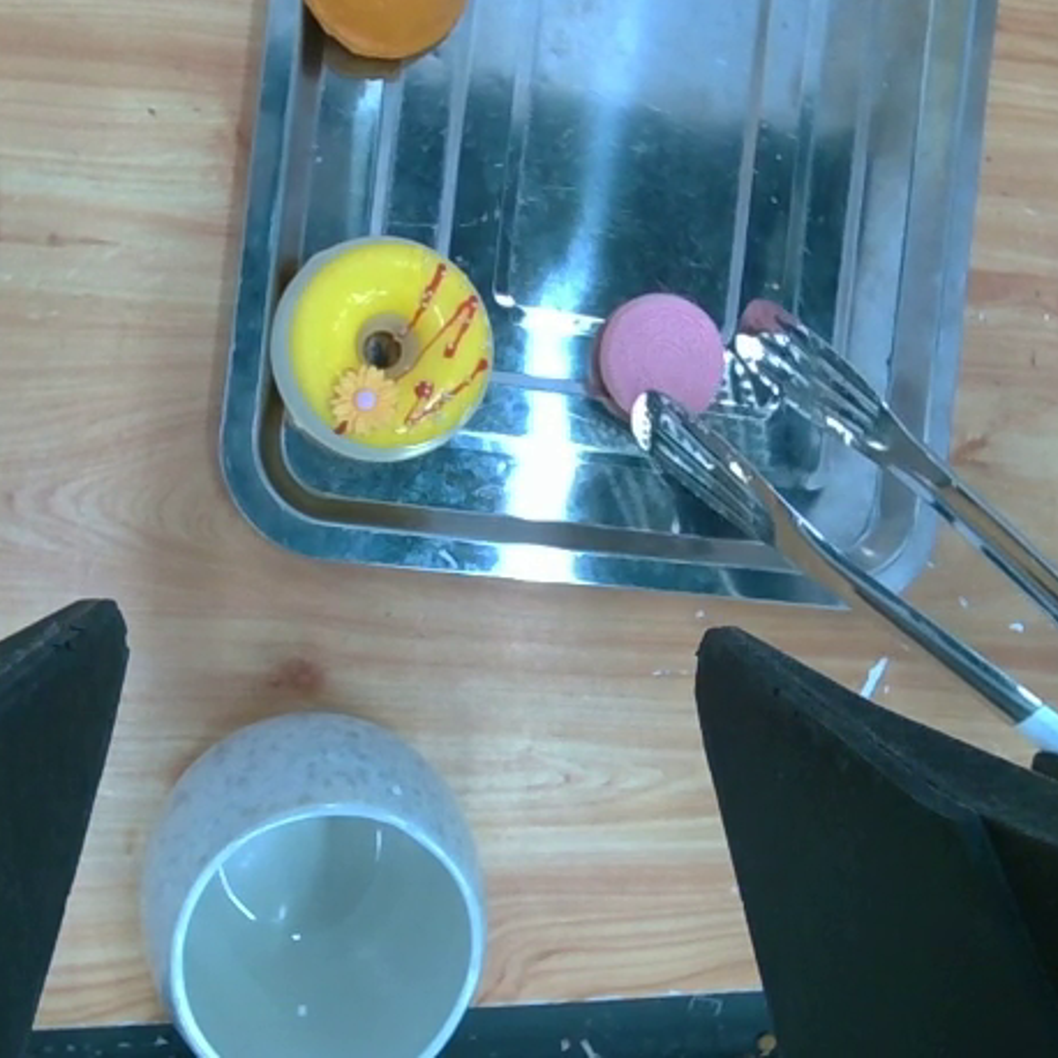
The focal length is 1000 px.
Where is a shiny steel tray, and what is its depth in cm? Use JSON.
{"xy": [684, 123], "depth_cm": 34.9}
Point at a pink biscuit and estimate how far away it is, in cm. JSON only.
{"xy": [664, 354], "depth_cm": 34.7}
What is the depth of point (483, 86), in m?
0.334
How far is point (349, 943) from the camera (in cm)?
31.0
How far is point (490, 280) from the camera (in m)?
0.337
